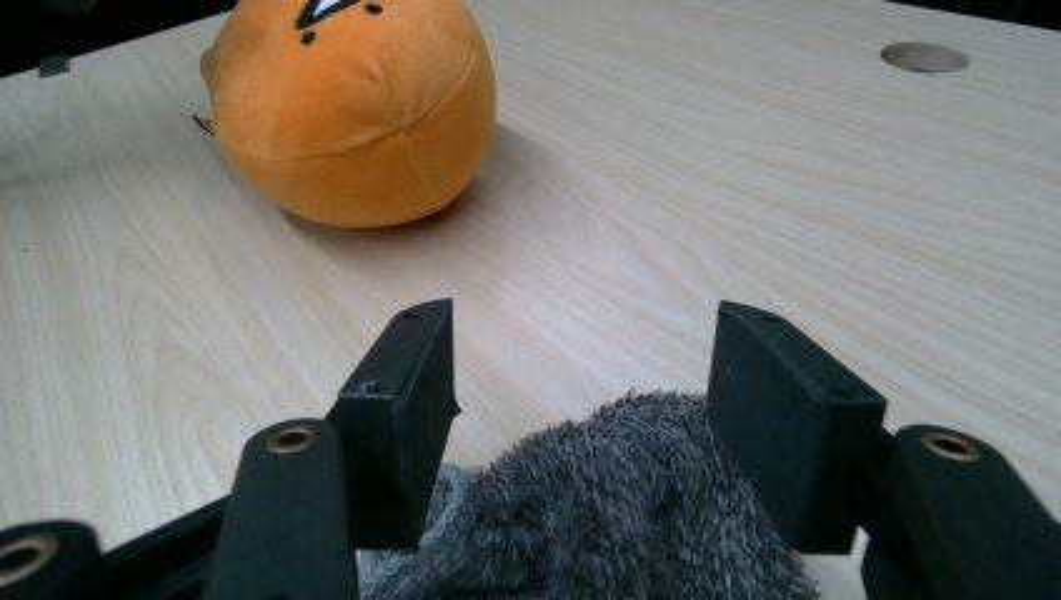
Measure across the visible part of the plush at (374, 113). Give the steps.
Real size ≈ 11.6 cm
Edge pixels: (213, 113), (494, 113)
Size in pixels = 494 - 213 = 281 px
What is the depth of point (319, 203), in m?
0.23
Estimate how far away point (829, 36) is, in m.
0.38
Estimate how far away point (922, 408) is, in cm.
17.4
